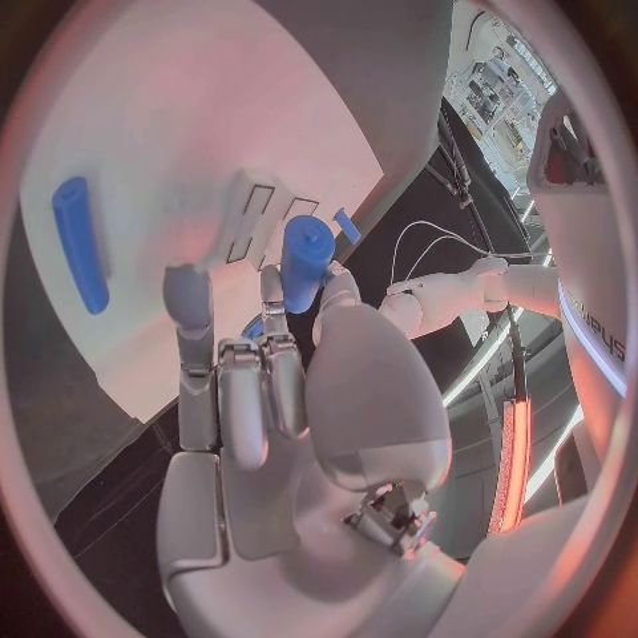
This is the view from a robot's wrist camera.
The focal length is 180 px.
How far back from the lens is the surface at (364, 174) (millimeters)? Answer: Looking through the camera, the surface at (364, 174) is about 209 mm away.
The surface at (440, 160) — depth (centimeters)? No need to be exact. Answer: The range from the camera to the surface at (440, 160) is 49 cm.
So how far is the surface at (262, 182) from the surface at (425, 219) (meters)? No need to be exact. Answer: Measured in 3D, the distance from the surface at (262, 182) to the surface at (425, 219) is 0.73 m.
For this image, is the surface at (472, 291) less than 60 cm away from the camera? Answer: yes
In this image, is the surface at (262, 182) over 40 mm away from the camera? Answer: yes
